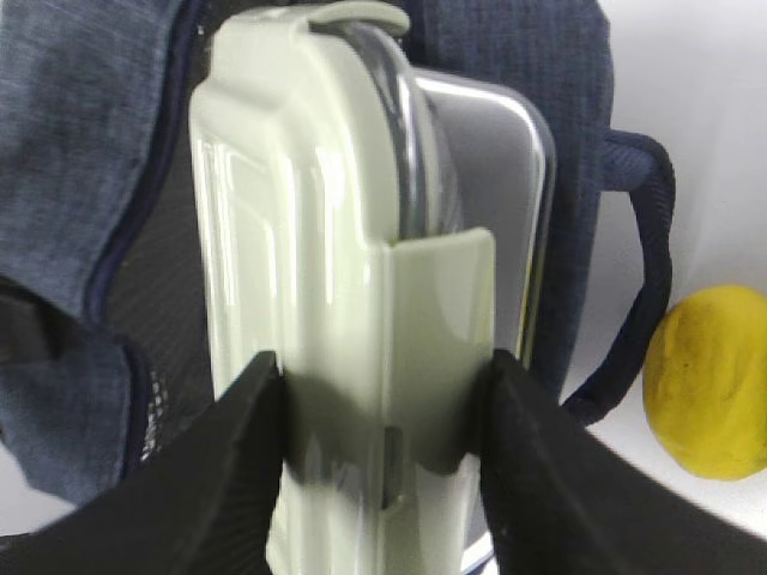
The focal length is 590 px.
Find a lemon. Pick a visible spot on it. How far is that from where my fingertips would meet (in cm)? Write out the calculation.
Where the fingertips would meet: at (380, 389), depth: about 12.1 cm
Lemon: at (707, 353), depth: about 20.2 cm
Forward = object depth - fingertip depth = 20.2 - 12.1 = 8.1 cm
Right of the fingertips: about 11.1 cm
Down from the fingertips: about 0.5 cm
Distance = sqrt(forward^2 + right^2 + down^2) = sqrt(8.1^2 + 11.1^2 + 0.5^2) = 13.8 cm
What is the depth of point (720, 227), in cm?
24.8
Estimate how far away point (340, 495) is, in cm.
10.7
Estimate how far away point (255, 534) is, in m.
0.090
